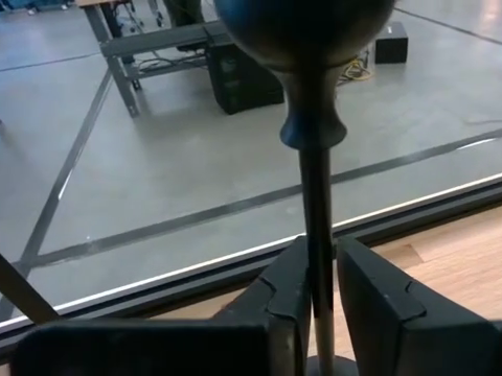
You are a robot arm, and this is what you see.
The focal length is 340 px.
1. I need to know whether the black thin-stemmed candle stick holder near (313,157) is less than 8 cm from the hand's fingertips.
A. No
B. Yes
B
